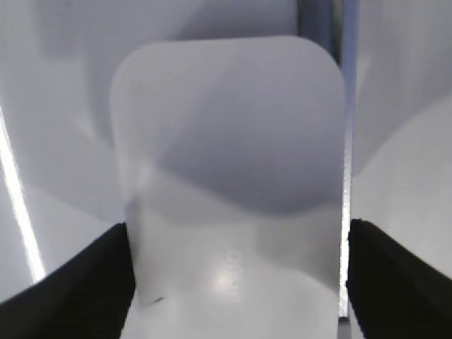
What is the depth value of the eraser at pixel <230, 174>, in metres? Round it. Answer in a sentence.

From where the picture was taken, the eraser at pixel <230, 174> is about 0.10 m away.

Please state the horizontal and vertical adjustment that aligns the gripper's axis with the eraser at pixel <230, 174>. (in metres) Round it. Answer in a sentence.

The lateral and vertical move bringing the gripper in line with the eraser at pixel <230, 174> is 0.00 m left and 0.03 m up.

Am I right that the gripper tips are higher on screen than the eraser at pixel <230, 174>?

No.

